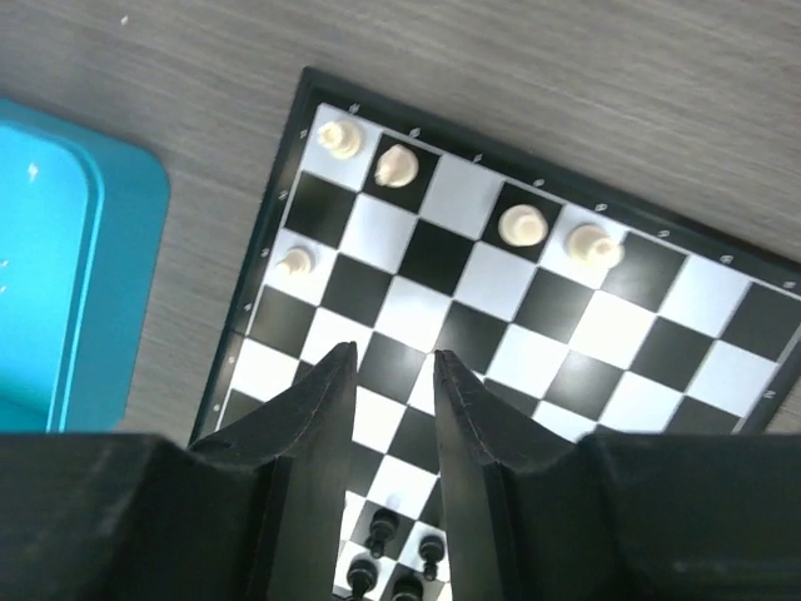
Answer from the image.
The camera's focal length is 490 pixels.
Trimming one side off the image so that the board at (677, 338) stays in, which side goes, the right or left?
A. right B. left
B

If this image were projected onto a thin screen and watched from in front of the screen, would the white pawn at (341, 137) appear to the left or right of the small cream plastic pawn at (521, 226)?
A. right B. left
B

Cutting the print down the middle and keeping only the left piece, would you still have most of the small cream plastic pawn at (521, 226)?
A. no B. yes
A

